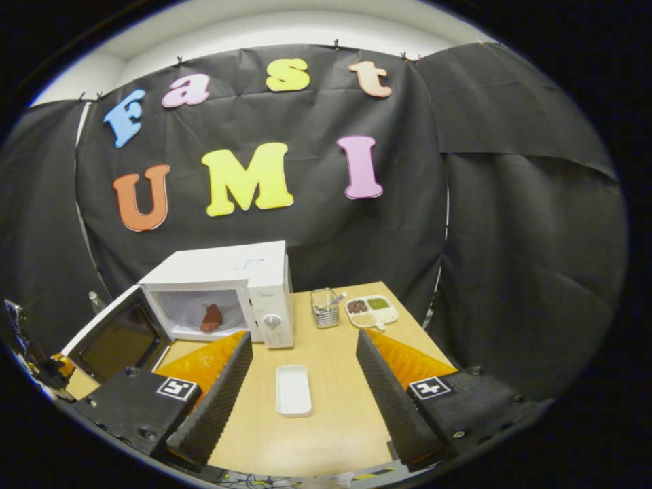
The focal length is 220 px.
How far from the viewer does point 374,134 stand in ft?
2.715

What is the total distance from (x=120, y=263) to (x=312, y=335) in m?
1.008

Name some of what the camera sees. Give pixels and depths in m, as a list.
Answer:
- metal holder (324, 307): 0.609 m
- microwave (241, 281): 0.459 m
- empty white tray (293, 389): 0.370 m

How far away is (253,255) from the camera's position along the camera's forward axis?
0.605 meters

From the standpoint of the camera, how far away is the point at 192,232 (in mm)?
790

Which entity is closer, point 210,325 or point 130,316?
point 130,316

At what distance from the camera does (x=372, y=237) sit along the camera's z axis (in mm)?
948

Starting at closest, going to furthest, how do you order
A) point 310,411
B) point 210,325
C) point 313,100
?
point 310,411 → point 210,325 → point 313,100

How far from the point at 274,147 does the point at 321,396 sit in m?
0.962

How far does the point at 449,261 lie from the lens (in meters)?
1.007

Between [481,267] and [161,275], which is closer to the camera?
[161,275]

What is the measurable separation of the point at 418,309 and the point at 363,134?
1058mm

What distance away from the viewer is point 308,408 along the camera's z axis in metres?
0.311

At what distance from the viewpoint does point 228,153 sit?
2.522 ft

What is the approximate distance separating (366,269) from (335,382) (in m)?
0.638

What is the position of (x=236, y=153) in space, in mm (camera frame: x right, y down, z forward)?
(-359, -434, 780)

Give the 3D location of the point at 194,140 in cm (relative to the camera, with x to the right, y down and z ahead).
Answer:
(-53.7, -51.3, 70.0)

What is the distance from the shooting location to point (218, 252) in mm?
635
